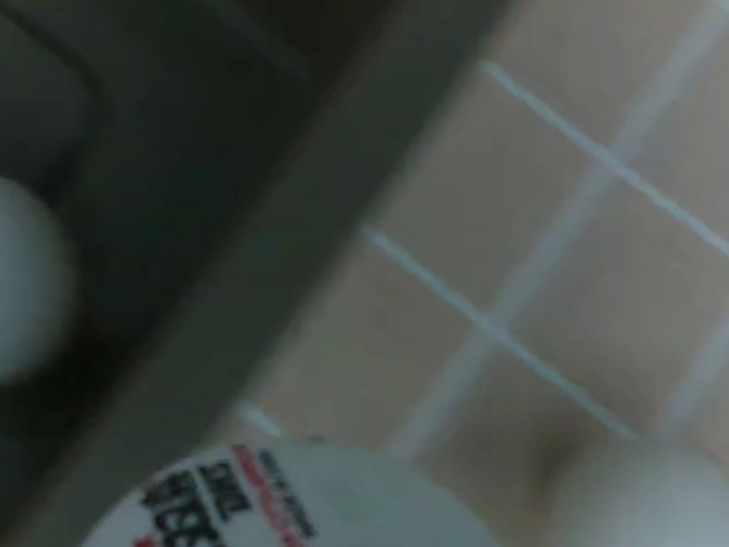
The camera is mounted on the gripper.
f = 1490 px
how much deeper in the frame is pixel (449, 246) than pixel (270, 226)
I need it in inches.
=> Compared with pixel (270, 226), pixel (449, 246) is farther from the lens by 4.2 inches.
From the camera's viewpoint, is pixel (509, 68) closer in than pixel (146, 363)? (Y/N)
=> N
Straight-line distance, pixel (509, 68) to pixel (310, 400) (inches)?
=> The actual distance between pixel (509, 68) and pixel (310, 400) is close to 3.6 inches.
